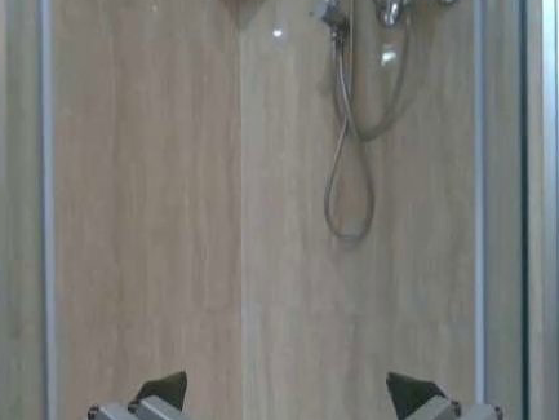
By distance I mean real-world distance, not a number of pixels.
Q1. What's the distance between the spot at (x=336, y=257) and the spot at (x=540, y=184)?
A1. roughly 47.5 cm

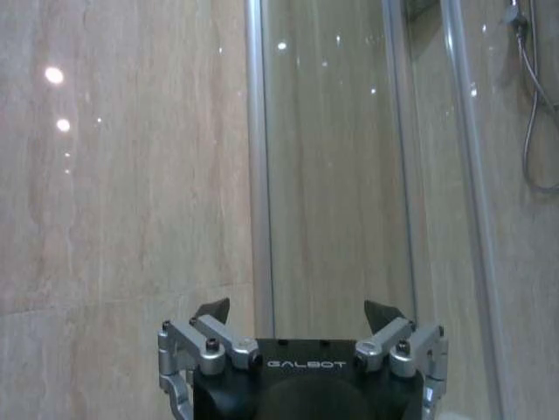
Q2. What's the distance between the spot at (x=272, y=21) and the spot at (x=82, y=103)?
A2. roughly 43.8 cm

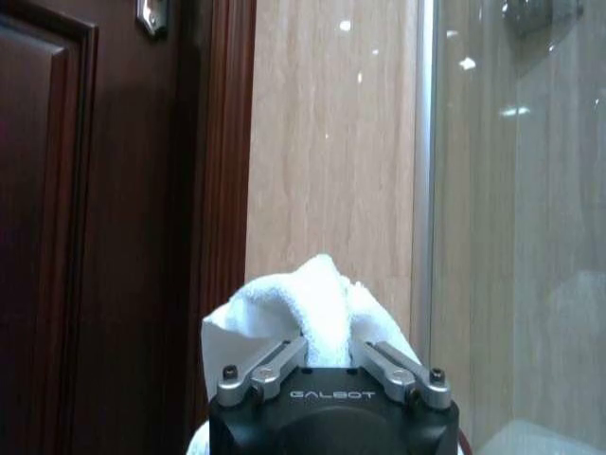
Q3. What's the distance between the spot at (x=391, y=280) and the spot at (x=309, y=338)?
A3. roughly 58.3 cm

